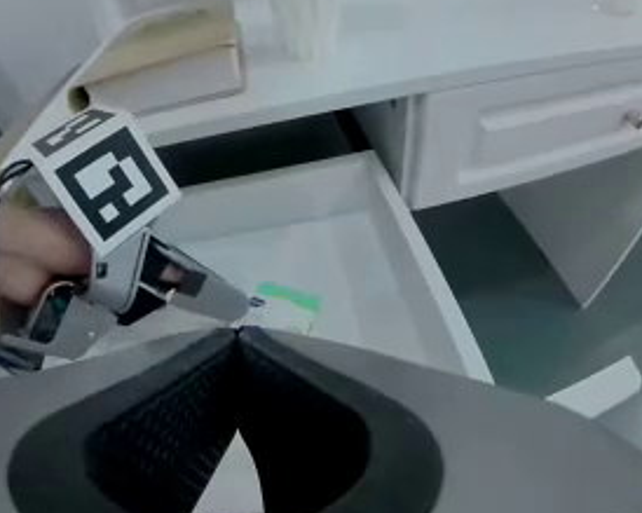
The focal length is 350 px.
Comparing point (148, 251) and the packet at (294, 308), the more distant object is the packet at (294, 308).
